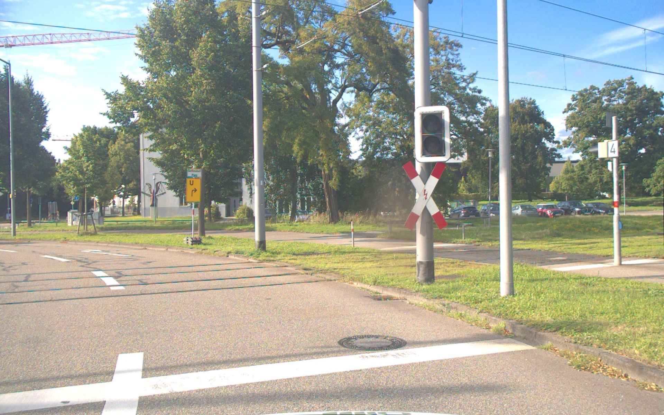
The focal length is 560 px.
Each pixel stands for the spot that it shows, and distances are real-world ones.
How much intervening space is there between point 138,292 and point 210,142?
1231 cm

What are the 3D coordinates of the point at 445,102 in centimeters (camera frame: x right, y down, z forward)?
(748, -670, 3873)

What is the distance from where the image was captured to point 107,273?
13643 millimetres

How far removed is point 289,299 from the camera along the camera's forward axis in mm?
9455

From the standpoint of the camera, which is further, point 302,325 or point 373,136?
point 373,136

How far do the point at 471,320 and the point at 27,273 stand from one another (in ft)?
37.2

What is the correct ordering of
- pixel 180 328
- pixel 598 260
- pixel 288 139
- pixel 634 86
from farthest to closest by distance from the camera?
pixel 634 86
pixel 288 139
pixel 598 260
pixel 180 328

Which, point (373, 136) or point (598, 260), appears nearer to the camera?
point (598, 260)

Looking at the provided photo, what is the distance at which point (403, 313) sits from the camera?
8114mm

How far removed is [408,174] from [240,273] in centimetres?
498

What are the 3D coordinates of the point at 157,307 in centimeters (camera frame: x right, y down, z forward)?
(-284, 155, 880)

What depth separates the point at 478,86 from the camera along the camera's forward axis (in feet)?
126

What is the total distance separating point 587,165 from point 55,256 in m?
70.0

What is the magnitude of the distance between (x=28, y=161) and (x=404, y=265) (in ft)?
96.6

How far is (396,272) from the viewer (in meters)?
12.9

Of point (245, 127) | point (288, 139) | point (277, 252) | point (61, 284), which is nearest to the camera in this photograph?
point (61, 284)

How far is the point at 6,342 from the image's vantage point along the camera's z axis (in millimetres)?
6533

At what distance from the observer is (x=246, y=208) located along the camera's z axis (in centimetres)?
6282

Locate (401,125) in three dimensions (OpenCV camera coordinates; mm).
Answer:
(4208, -4950, 36782)

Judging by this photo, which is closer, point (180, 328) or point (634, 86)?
point (180, 328)

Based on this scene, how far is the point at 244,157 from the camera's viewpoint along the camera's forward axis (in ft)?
76.8

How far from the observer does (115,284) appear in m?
11.5

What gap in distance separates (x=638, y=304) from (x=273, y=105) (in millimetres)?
21010
